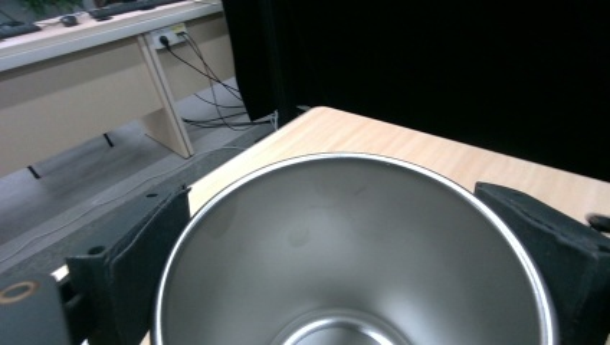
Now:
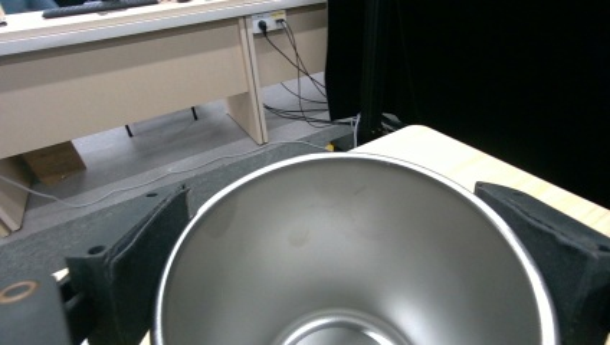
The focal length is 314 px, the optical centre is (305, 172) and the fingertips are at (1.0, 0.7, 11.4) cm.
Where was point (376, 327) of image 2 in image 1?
[273, 190]
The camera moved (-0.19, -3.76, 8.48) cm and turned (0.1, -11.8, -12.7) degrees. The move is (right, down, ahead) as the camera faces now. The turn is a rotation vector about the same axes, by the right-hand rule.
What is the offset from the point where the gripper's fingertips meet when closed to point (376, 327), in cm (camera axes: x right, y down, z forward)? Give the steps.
Match in image 1: (273, 190)
Lens distortion: small
Corrected for the turn = (273, 190) rotated by (-0.1, 11.8, 12.7) degrees = (334, 190)
Shift in y = 190 - 327 = -137 px
Pixels from centre = 190 - 172 = 18 px
Depth = (focal length · move down - pixels from centre · move ahead) / shift = (314 · (-3.76) - 18 · 8.48) / (-137) = (-1180.64 - 152.64) / (-137) = -1333.28 / (-137) = 9.7 cm
Right of the camera = (x - centre x) · depth / focal length = (376 - 305) · 9.7 / 314 = 2.2 cm
Down from the camera = (y - centre y) · depth / focal length = (327 - 172) · 9.7 / 314 = 4.8 cm
Offset = (right, down, depth) - fingertips = (2.2, 4.8, 9.7) - (1.0, 0.7, 11.4) = (1.2, 4.1, -1.7) cm
Between the fingers? no
